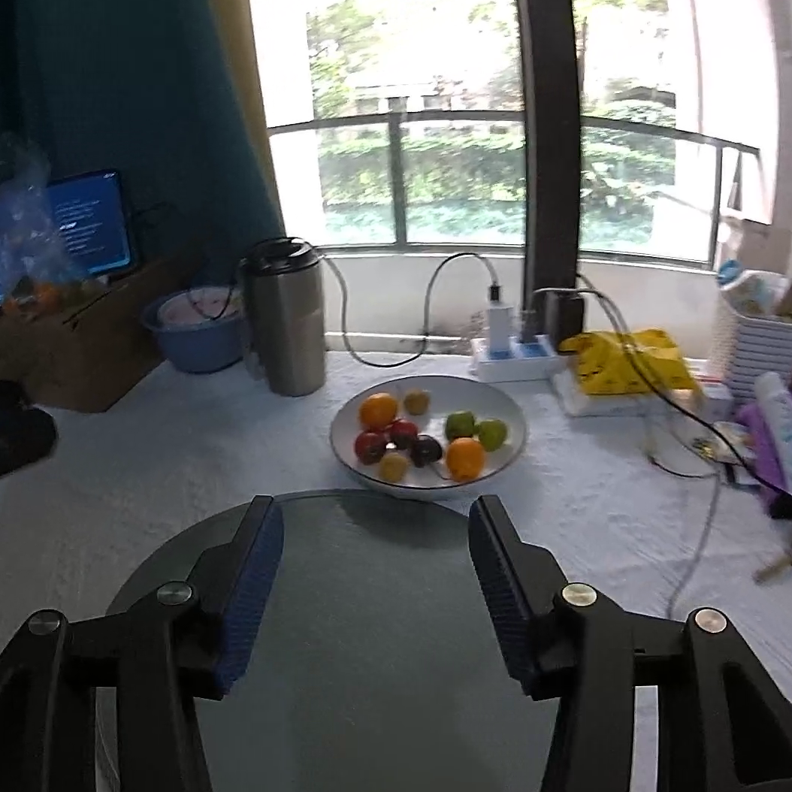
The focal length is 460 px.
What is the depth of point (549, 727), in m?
0.188
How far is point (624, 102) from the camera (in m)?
1.558
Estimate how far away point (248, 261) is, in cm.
47.2
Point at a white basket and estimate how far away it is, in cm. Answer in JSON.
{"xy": [747, 345], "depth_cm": 36.7}
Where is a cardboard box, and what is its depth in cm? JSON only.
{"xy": [83, 358], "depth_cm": 46.4}
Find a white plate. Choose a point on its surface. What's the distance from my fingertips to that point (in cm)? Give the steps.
Where the fingertips would meet: pixel (378, 511), depth ~ 12.9 cm
White plate: pixel (450, 392), depth ~ 47.8 cm
Ahead = object depth - fingertip depth = 47.8 - 12.9 = 34.9 cm
Right of the fingertips ~ 7.7 cm
Down from the fingertips ~ -2.8 cm
Straight-line distance = sqrt(ahead**2 + right**2 + down**2) = sqrt(34.9**2 + 7.7**2 + (-2.8)**2) = 35.8 cm
